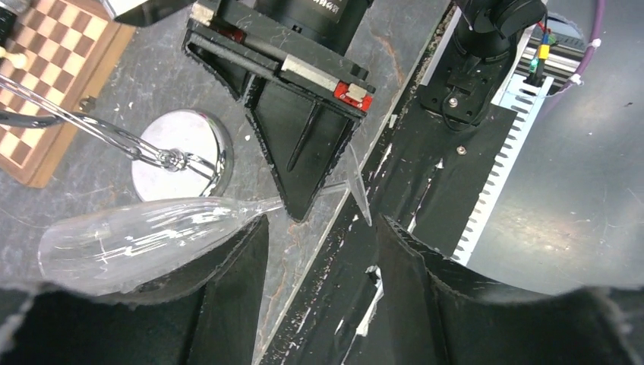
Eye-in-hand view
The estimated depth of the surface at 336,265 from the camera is 374mm.
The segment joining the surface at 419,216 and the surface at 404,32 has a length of 225mm.
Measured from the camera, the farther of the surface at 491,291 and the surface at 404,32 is the surface at 404,32.
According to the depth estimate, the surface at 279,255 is 392mm from the camera.
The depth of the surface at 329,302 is 368mm.
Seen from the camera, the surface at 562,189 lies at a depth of 330mm.
